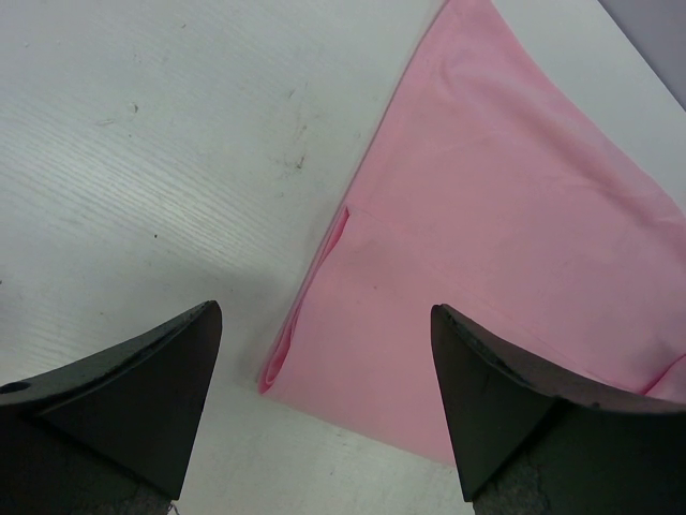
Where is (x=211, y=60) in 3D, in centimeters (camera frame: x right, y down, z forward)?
(-7.4, -11.6, 24.1)

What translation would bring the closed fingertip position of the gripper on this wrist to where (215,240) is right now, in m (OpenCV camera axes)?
(-0.068, -0.030, 0.098)

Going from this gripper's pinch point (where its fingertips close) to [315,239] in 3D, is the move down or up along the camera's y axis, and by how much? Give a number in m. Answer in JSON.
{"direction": "up", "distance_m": 0.032}

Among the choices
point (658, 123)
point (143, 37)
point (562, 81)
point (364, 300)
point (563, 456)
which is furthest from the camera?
point (658, 123)

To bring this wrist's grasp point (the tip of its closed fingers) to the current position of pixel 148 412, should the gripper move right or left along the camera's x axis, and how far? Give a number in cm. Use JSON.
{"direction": "left", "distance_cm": 3.8}

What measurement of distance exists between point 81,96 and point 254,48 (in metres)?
0.099

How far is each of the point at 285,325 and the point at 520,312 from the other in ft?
0.669

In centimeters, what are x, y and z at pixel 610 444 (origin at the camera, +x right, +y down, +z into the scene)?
(3.3, 2.2, 5.0)

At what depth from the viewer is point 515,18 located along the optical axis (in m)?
0.336

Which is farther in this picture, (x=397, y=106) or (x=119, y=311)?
(x=397, y=106)

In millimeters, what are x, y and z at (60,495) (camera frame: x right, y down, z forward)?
(-46, 38, 68)

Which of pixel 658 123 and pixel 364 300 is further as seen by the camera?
pixel 658 123

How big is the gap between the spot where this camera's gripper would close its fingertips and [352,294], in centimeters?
13.7

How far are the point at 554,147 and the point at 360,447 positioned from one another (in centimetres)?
29.3

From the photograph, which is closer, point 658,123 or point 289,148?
point 289,148

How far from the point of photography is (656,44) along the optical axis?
1.308 feet

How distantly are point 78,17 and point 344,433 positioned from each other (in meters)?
0.289

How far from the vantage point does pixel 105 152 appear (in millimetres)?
221

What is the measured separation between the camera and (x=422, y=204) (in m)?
0.306

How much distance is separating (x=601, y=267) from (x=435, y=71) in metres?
0.246

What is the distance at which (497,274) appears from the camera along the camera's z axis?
34.0 cm

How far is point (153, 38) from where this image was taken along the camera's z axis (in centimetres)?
22.8

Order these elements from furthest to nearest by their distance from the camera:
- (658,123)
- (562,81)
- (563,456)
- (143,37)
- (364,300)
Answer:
(658,123) > (562,81) > (364,300) > (143,37) > (563,456)

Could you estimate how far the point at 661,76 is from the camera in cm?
42.4

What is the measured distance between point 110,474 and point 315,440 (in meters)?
0.217

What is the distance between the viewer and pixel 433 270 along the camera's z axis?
0.313 m

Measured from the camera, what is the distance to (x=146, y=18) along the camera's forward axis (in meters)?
0.226
